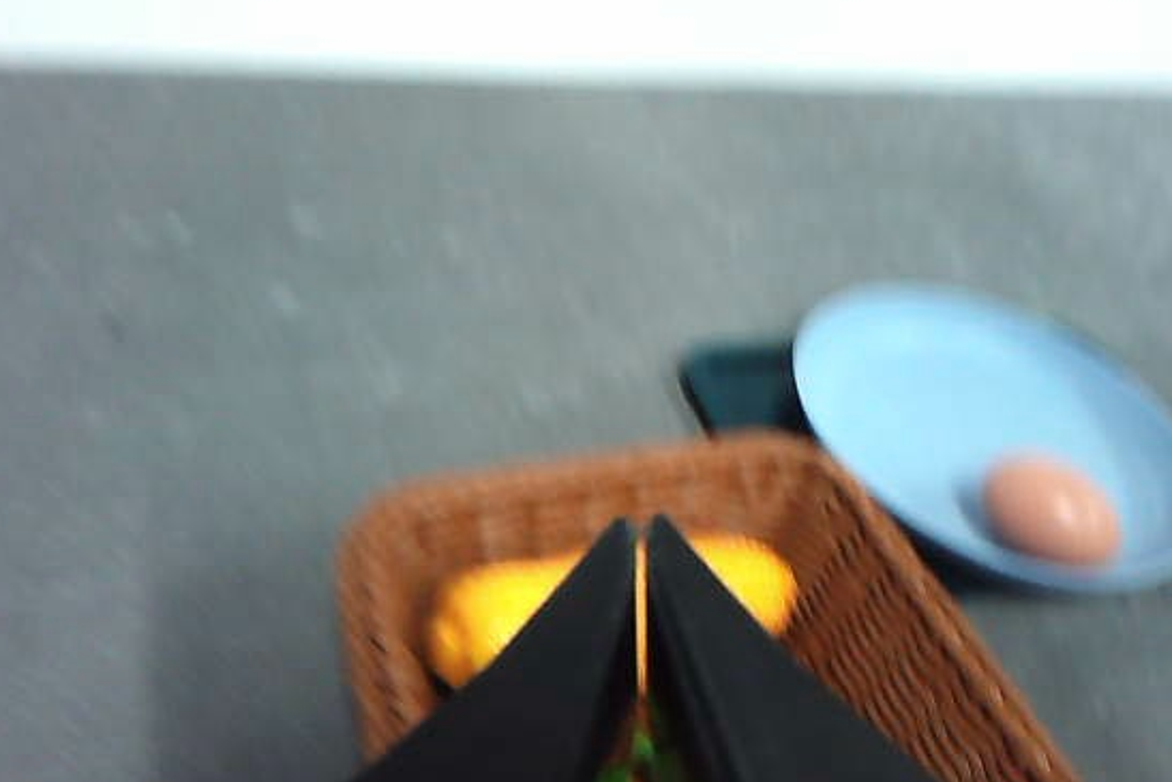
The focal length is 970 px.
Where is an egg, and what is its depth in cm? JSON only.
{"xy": [1046, 510], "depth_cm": 43.8}
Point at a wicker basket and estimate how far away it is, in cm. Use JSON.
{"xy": [879, 630], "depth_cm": 35.0}
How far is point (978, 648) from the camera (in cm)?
32.7
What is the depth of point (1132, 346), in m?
0.630
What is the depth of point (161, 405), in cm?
43.1
